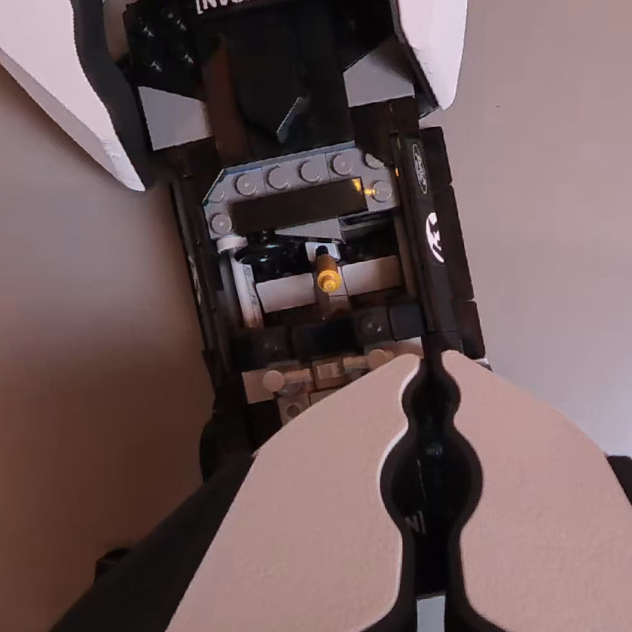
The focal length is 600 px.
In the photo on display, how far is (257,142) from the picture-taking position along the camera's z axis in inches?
6.08

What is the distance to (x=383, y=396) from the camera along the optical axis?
0.360 feet

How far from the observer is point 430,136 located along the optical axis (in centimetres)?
15.8

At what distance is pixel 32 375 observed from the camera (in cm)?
19.6

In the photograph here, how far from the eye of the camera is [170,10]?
163 mm

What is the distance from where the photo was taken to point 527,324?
0.542 ft

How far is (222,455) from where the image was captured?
15.3 cm
